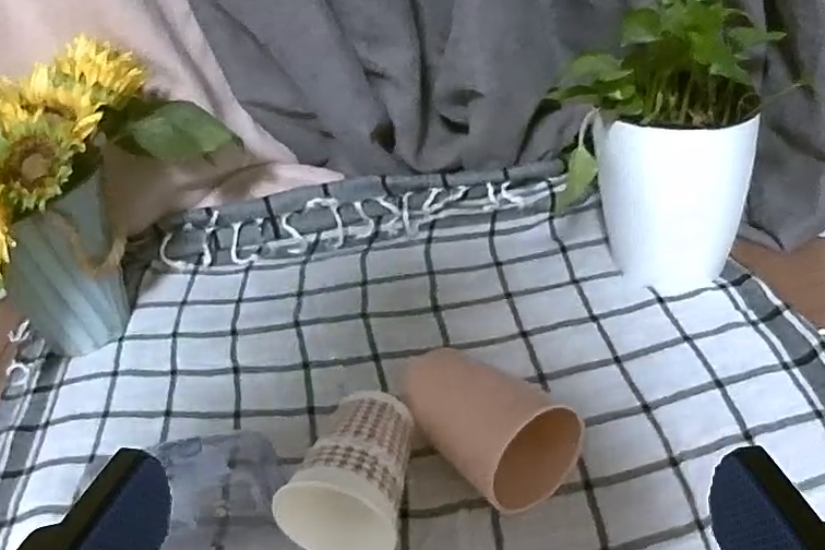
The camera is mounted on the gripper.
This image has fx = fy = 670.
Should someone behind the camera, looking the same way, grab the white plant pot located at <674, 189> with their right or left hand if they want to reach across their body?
Left.

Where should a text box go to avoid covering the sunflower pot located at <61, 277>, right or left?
Right.

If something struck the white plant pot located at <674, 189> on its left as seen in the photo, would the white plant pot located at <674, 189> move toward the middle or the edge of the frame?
The edge.

